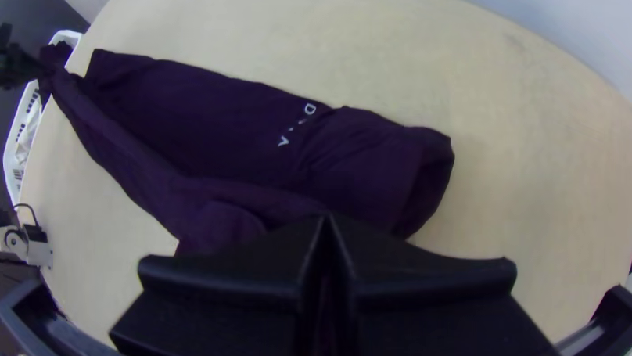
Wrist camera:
If you measured from the camera, would pixel column 113, row 55 or the t-shirt at column 203, row 119 be closer?
Answer: t-shirt at column 203, row 119
In this picture, how far from the camera is pixel column 116, row 174? I need it in centimeters.
Answer: 27
does pixel column 493, row 117 sit further than 10 cm away from the lens
Answer: yes
How far into the scene is pixel column 162, row 37, counting from the camera? I need it in centimeters.
Answer: 35
What's the depth to pixel column 263, row 89? I need it in centimeters.
Answer: 28
Pixel column 356, row 5 — depth? I need it in centimeters.
Answer: 30
